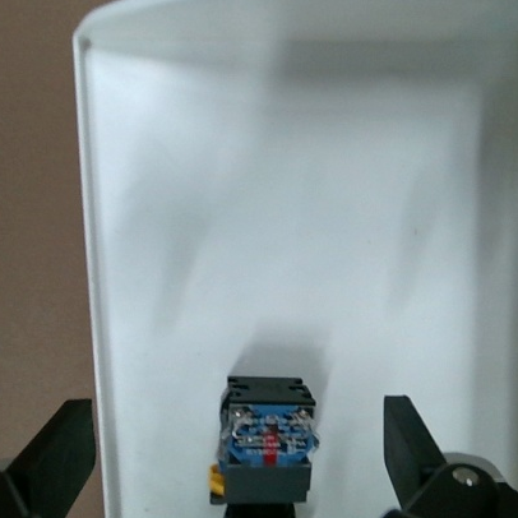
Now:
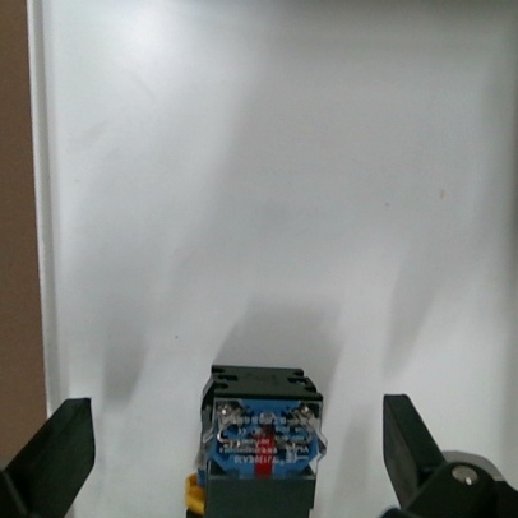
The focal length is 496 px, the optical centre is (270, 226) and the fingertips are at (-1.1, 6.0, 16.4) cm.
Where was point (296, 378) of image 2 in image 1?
[296, 386]
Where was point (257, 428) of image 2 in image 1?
[264, 427]
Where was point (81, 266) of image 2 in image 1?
[121, 298]
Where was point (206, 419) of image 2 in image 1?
[223, 420]
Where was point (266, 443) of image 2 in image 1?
[271, 439]
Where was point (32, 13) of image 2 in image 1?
[80, 100]
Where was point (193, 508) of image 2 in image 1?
[215, 490]
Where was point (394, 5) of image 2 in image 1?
[372, 78]
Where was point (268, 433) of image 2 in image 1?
[273, 431]
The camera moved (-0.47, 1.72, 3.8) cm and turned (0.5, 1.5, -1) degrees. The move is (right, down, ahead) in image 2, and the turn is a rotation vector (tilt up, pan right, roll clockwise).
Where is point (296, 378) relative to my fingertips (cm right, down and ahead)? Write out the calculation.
Match in image 1: (296, 386)
Lens distortion: small
Without the rotation = (296, 386) rotated by (-0.5, -1.5, 1) degrees = (280, 391)
Parallax in x = 280 - 296 = -16 px
Pixels from centre = 280 - 270 = 10 px
Depth = (focal length * move right - pixels from centre * move ahead) / parallax = (496 * (-0.47) - 10 * 3.8) / (-16) = (-233.12 - 38) / (-16) = -271.12 / (-16) = 16.9 cm
Right of the camera = (x - centre x) * depth / focal length = (296 - 270) * 16.9 / 496 = 0.9 cm
Down from the camera = (y - centre y) * depth / focal length = (378 - 226) * 16.9 / 496 = 5.2 cm
Offset = (right, down, depth) - fingertips = (0.9, 5.2, 16.9) - (-1.1, 6.0, 16.4) = (2.0, -0.8, 0.5) cm
Between the fingers? maybe
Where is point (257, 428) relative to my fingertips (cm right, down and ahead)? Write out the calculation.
Match in image 1: (264, 427)
Lens distortion: small
Without the rotation = (264, 427) rotated by (-0.5, -1.5, 1) degrees = (247, 432)
Parallax in x = 247 - 257 = -10 px
Pixels from centre = 247 - 270 = -23 px
Depth = (focal length * move right - pixels from centre * move ahead) / parallax = (496 * (-0.47) - (-23) * 3.8) / (-10) = (-233.12 - (-87.4)) / (-10) = -145.72 / (-10) = 14.6 cm
Right of the camera = (x - centre x) * depth / focal length = (257 - 270) * 14.6 / 496 = -0.4 cm
Down from the camera = (y - centre y) * depth / focal length = (428 - 226) * 14.6 / 496 = 5.9 cm
Offset = (right, down, depth) - fingertips = (-0.4, 5.9, 14.6) - (-1.1, 6.0, 16.4) = (0.7, -0.1, -1.8) cm
Between the fingers? yes
